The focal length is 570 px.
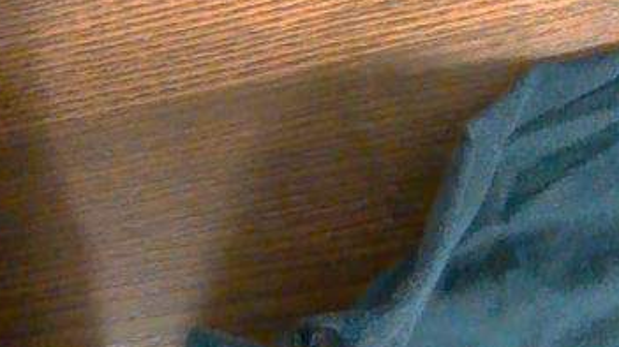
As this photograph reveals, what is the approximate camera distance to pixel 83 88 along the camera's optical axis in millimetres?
185

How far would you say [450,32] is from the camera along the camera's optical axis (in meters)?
0.176

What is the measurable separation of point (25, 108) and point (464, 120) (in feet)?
0.465

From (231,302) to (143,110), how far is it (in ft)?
0.225

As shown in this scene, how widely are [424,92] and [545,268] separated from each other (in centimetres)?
6.6

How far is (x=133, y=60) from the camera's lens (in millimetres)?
183

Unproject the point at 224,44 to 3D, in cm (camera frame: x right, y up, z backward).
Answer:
(-2.7, 4.1, -18.0)

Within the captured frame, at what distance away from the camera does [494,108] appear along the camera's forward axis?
17.4cm

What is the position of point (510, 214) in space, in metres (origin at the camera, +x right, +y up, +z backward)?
(0.062, -0.012, -0.177)

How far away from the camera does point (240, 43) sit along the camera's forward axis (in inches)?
7.09

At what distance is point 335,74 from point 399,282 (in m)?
0.068

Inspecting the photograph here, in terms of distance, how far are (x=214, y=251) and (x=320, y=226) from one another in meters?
0.036

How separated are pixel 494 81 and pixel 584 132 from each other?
0.031m

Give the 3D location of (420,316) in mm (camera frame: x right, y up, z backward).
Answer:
(34, -44, -177)

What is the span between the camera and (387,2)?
0.577 ft

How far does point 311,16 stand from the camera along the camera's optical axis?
178 millimetres

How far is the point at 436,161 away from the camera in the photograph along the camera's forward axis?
180 mm

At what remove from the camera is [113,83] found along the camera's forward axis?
0.184 meters
